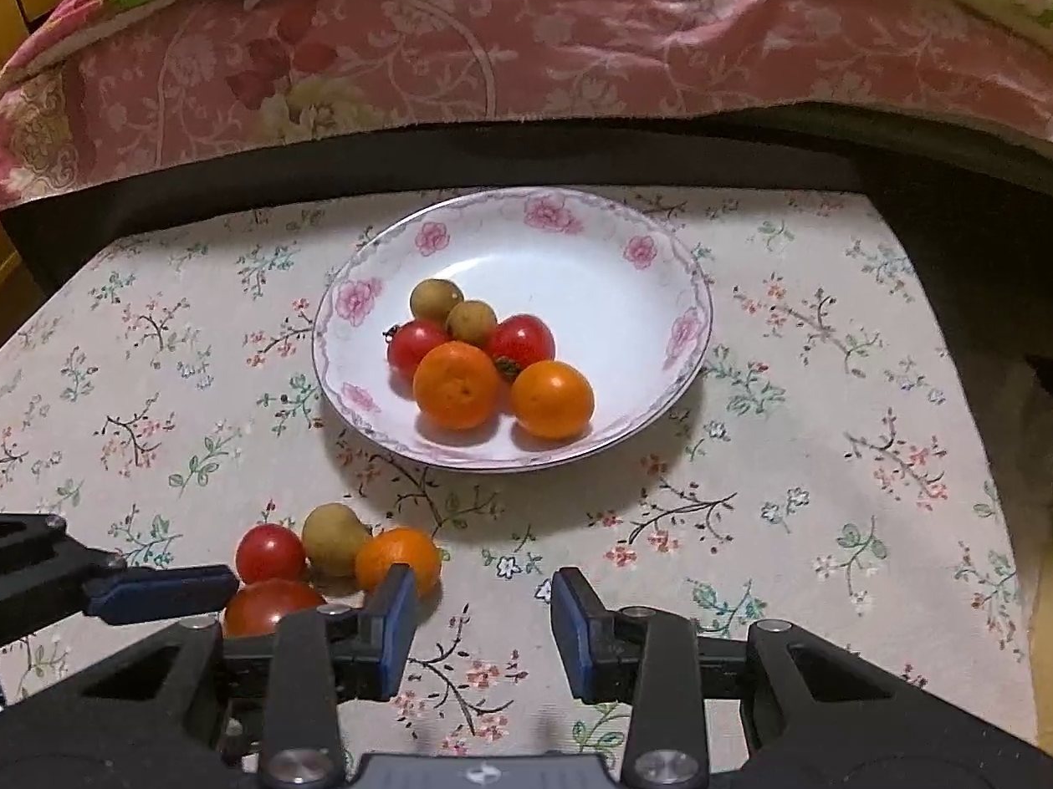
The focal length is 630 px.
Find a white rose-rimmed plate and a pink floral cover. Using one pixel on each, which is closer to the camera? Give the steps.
White rose-rimmed plate: pixel (677, 292), depth ≈ 27.0 cm
Pink floral cover: pixel (518, 40), depth ≈ 29.8 cm
Depths: 27.0 < 29.8
Closer: white rose-rimmed plate
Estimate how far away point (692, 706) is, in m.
0.069
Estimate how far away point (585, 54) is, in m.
0.294
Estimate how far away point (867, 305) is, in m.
0.279
